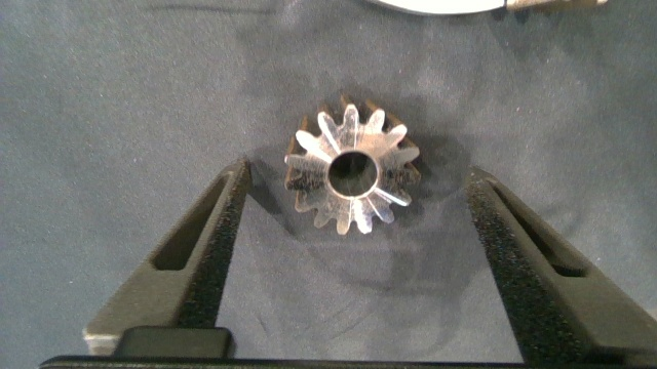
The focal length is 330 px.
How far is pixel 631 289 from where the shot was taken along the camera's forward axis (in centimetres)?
16.1

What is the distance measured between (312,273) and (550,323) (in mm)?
95

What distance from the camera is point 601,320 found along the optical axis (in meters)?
0.066

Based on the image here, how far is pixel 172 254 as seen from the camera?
0.265 ft

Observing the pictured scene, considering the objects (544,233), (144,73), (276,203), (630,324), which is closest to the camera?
(630,324)

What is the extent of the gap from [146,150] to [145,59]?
3.3 cm

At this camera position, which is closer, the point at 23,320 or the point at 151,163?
the point at 151,163

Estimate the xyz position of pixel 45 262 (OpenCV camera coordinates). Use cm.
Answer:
(-12.1, 3.4, 14.1)

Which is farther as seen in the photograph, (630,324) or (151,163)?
(151,163)

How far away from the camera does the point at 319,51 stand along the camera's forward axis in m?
0.115

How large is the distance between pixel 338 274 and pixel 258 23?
106 mm

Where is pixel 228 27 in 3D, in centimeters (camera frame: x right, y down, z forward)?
(-3.3, -5.3, 11.1)

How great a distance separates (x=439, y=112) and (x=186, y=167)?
0.099 metres

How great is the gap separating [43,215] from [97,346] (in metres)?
0.104

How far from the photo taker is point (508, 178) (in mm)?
136

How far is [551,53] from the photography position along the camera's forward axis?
0.119m

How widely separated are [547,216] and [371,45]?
0.347 feet

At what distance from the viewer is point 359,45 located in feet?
0.376

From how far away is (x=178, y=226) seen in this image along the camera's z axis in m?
0.088

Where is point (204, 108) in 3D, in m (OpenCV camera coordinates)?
(-0.045, -0.028, 0.121)

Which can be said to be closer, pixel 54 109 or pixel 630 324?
pixel 630 324

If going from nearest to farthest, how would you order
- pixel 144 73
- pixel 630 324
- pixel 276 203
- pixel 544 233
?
1. pixel 630 324
2. pixel 544 233
3. pixel 144 73
4. pixel 276 203

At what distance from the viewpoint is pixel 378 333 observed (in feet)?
0.537
